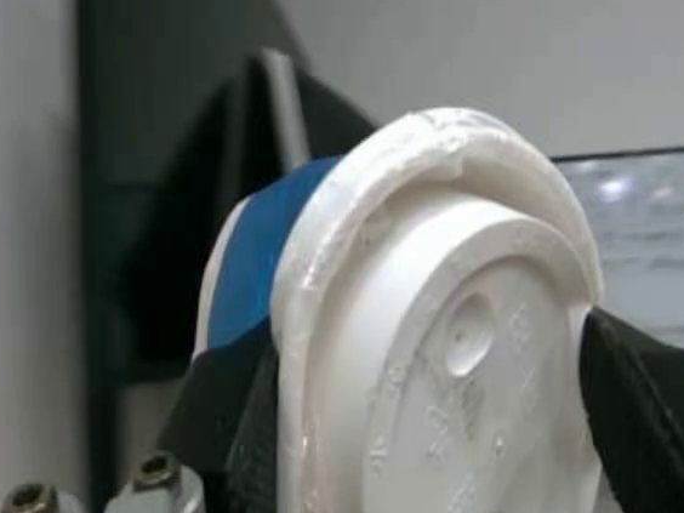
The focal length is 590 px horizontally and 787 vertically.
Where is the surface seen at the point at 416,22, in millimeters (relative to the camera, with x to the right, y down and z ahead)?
(336, -764, 2627)

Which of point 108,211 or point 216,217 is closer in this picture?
point 108,211

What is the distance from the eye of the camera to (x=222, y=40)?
3.311 feet

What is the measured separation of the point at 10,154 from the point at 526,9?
222.8cm

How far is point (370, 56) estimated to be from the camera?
2.664 metres

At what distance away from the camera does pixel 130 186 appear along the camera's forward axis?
761mm

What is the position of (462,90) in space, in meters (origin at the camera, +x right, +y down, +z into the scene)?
(0.530, -0.536, 2.565)

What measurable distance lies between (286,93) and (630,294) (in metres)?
1.731

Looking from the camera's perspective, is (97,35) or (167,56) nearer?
(97,35)

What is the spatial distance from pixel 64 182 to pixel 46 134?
5.8 cm

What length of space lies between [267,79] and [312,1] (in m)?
1.723

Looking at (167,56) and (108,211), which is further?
(167,56)

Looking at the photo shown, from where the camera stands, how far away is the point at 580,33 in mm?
2475

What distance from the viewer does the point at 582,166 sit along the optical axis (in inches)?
91.85

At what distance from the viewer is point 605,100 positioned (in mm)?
2439

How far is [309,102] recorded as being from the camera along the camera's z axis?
3.730ft

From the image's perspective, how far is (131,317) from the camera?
758mm

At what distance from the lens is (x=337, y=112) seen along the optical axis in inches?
45.69

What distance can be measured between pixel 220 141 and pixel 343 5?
1.860m

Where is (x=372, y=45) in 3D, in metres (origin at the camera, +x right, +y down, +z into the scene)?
(0.146, -0.694, 2.664)

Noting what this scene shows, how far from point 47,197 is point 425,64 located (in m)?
2.000
